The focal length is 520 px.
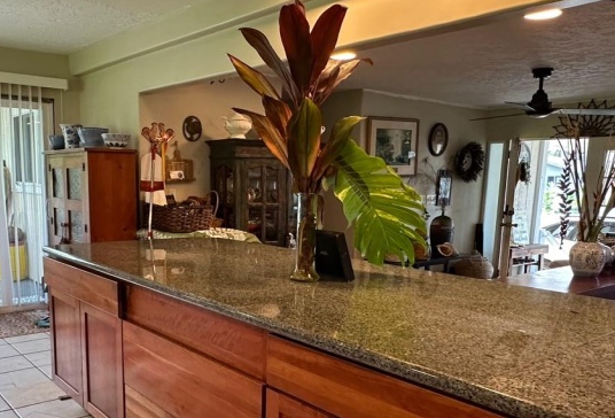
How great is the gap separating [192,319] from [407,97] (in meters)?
4.72

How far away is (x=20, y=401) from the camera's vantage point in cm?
285

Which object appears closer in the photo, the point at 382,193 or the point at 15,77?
the point at 382,193

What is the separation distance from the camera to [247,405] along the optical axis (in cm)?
156

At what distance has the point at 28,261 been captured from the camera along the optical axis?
4778mm

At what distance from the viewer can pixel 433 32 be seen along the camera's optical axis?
2163mm

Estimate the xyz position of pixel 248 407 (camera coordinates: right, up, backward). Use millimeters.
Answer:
(-180, -599, -1551)

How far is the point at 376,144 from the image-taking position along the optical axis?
18.6ft

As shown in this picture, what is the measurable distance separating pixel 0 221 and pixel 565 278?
4523mm

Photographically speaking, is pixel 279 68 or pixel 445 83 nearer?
pixel 279 68

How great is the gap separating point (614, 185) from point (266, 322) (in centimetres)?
300

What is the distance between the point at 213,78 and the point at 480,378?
279cm

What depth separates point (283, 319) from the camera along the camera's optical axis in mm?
1402

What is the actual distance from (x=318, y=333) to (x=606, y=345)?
0.67 m

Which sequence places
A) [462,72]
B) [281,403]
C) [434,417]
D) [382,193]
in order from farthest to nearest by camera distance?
[462,72], [382,193], [281,403], [434,417]

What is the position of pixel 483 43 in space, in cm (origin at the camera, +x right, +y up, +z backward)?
(116, 109, -356)

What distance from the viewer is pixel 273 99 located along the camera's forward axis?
5.85 ft

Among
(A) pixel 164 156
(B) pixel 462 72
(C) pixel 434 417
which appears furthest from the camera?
(B) pixel 462 72

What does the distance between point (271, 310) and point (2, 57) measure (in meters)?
4.20

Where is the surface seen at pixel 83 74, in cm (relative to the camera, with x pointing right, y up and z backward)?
(-207, 124, -473)

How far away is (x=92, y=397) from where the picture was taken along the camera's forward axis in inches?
97.5

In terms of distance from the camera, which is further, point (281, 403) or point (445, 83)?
point (445, 83)

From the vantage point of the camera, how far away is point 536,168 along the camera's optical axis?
754 centimetres
